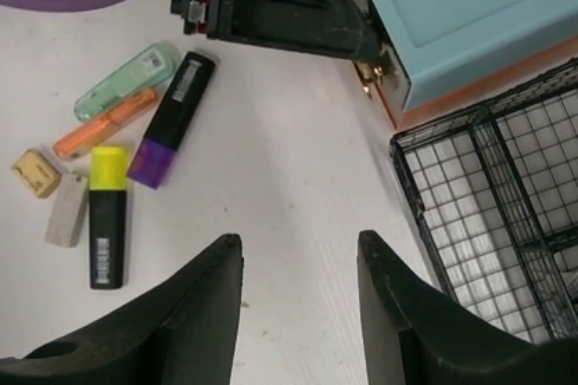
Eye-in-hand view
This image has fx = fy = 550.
- Is a small leftward camera yaw a good way to centre the grey eraser?
- Yes.
- Seen from the camera, would moving leftward make the gripper's sideways miss of the grey eraser worse?
- No.
